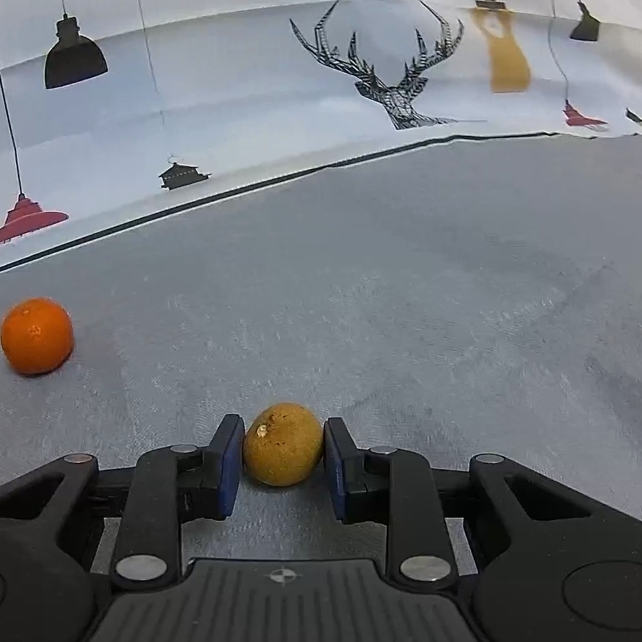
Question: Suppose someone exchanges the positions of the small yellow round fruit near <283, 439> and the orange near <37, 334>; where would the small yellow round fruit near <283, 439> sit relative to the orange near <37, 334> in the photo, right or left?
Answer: left

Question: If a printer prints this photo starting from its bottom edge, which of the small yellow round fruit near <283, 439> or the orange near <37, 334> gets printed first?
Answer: the small yellow round fruit

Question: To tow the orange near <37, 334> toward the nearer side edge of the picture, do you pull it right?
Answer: no

